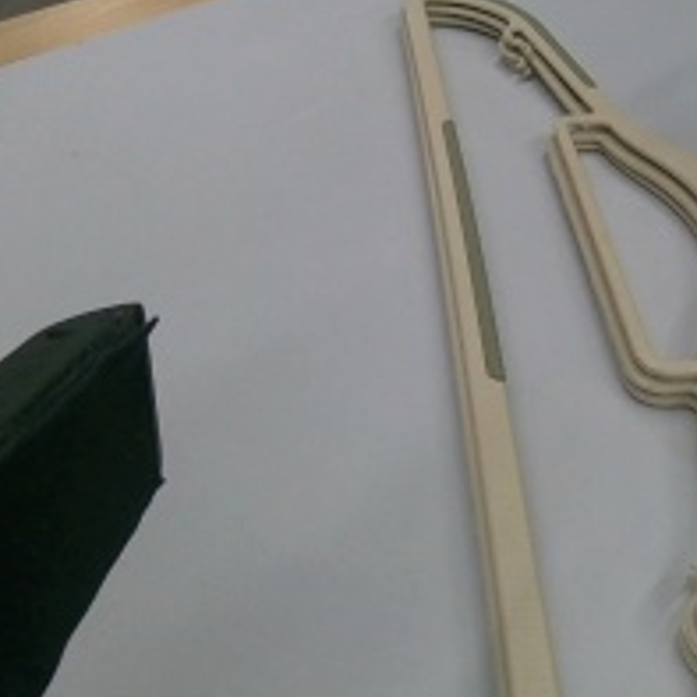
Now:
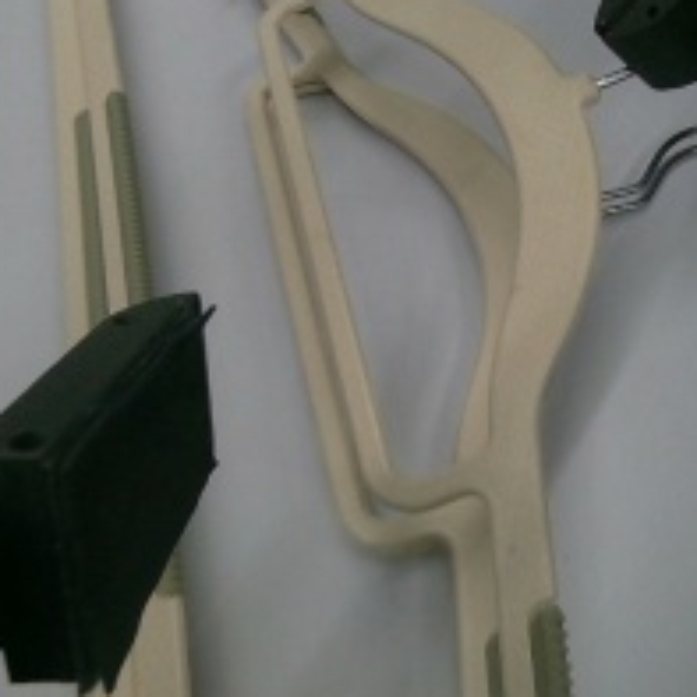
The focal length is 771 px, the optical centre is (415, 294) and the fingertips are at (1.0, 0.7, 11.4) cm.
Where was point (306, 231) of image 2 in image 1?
[593, 234]
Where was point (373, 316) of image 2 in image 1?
[639, 279]
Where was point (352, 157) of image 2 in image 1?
[620, 192]
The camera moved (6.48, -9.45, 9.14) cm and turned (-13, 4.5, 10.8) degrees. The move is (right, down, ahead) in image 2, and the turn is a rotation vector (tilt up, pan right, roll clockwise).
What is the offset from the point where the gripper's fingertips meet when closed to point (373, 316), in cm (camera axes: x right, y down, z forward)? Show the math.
Same point in image 1: (639, 279)
Lens distortion: small
Corrected for the turn = (639, 279) rotated by (13, -4.5, -10.8) degrees = (558, 66)
Disparity in y = 66 - 316 = -250 px
Pixels from centre = 66 - 294 = -228 px
Depth = (focal length * move down - pixels from centre * move ahead) / disparity = (771 * (-9.45) - (-228) * 9.14) / (-250) = (-7285.95 - (-2083.92)) / (-250) = -5202.03 / (-250) = 20.8 cm
Right of the camera = (x - centre x) * depth / focal length = (373 - 415) * 20.8 / 771 = -1.1 cm
Down from the camera = (y - centre y) * depth / focal length = (316 - 294) * 20.8 / 771 = 0.6 cm
Offset = (right, down, depth) - fingertips = (-1.1, 0.6, 20.8) - (1.0, 0.7, 11.4) = (-2.1, -0.1, 9.4) cm
Would the fingertips close on that exact spot? no
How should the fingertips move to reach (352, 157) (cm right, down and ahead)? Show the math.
Same point in image 1: (620, 192)
Lens distortion: small
Corrected for the turn = (620, 192) rotated by (13, -4.5, -10.8) degrees = (527, -24)
Disparity in y = -24 - 157 = -181 px
Pixels from centre = -24 - 294 = -318 px
Depth = (focal length * move down - pixels from centre * move ahead) / disparity = (771 * (-9.45) - (-318) * 9.14) / (-181) = (-7285.95 - (-2906.52)) / (-181) = -4379.43 / (-181) = 24.2 cm
Right of the camera = (x - centre x) * depth / focal length = (352 - 415) * 24.2 / 771 = -2.0 cm
Down from the camera = (y - centre y) * depth / focal length = (157 - 294) * 24.2 / 771 = -4.3 cm
Offset = (right, down, depth) - fingertips = (-2.0, -4.3, 24.2) - (1.0, 0.7, 11.4) = (-3.0, -5.0, 12.8) cm
Would the fingertips close on that exact spot? no
